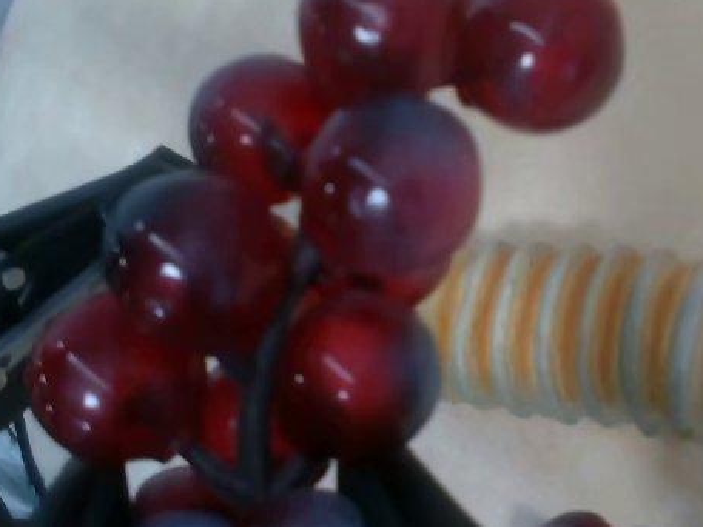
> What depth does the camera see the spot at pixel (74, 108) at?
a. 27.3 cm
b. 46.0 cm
b. 46.0 cm
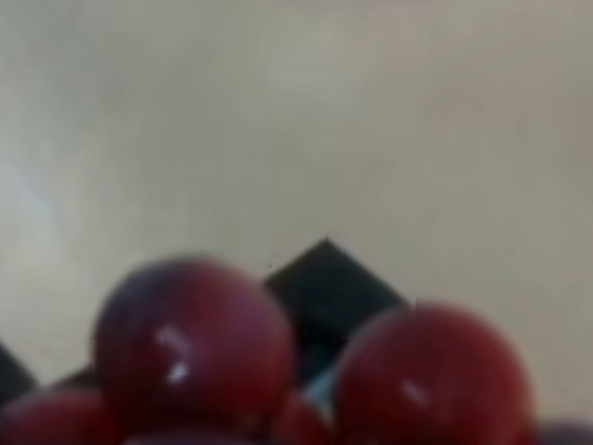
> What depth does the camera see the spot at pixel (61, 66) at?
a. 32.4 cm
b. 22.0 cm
a. 32.4 cm
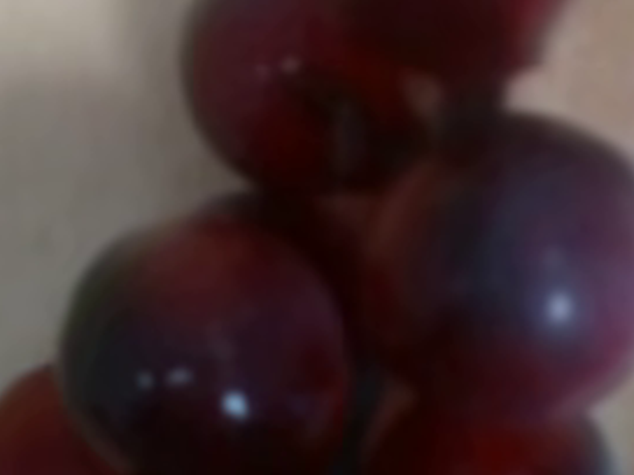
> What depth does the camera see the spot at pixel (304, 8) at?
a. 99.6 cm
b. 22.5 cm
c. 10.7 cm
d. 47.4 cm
c. 10.7 cm
